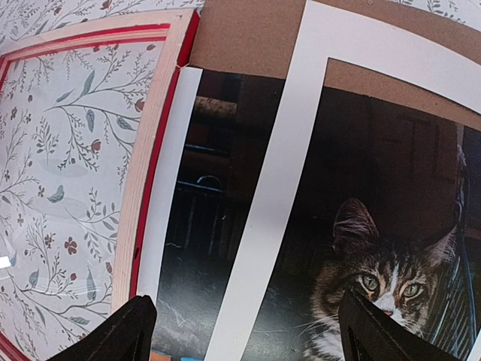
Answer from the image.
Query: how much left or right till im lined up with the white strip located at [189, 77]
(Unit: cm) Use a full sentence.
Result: The horizontal offset in the image from the tool tip to the white strip located at [189, 77] is 3.8 centimeters left.
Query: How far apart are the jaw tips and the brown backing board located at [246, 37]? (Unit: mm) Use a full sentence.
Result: The straight-line distance between the gripper tips and the brown backing board located at [246, 37] is 177 millimeters.
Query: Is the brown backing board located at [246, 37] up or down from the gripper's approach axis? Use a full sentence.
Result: In the gripper frame, the vertical direction toward the brown backing board located at [246, 37] is up.
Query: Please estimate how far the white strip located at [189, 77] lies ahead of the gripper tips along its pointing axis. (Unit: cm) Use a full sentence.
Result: Along the gripper's pointing direction, the white strip located at [189, 77] lies ahead of the fingertips by 12.6 centimeters.
